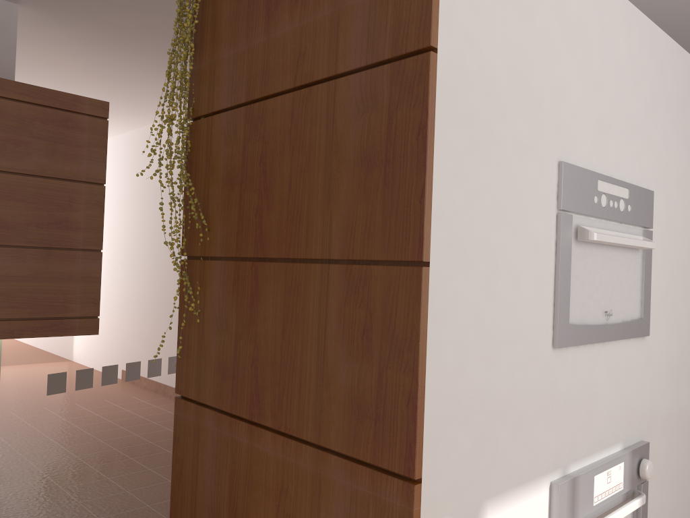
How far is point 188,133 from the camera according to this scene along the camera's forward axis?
1745 mm

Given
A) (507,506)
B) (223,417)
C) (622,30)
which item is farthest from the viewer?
(622,30)

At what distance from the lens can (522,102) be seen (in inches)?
52.6

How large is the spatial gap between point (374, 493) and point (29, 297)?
7.55 feet

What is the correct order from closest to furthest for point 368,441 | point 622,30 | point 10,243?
1. point 368,441
2. point 622,30
3. point 10,243

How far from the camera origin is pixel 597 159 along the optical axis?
161cm

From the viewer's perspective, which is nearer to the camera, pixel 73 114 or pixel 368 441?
pixel 368 441

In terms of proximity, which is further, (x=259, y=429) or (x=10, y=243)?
(x=10, y=243)

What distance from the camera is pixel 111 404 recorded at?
492cm

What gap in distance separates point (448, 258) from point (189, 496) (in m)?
1.05

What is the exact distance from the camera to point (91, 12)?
10.4 feet

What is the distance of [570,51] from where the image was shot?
1.49m

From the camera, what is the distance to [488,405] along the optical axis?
1258 millimetres

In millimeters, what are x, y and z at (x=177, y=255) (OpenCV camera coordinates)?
(-1472, -27, 5255)

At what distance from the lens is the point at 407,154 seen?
1139 mm

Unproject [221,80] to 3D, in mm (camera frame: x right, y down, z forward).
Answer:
(-336, -485, 1626)

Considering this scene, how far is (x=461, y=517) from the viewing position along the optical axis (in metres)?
1.20

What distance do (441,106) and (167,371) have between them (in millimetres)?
4705

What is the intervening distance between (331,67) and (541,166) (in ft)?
1.76

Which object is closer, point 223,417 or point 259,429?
point 259,429

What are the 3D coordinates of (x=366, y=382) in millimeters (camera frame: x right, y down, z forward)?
(44, 245, 1190)

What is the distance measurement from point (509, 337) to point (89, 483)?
8.92 feet

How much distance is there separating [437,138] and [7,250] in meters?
2.40
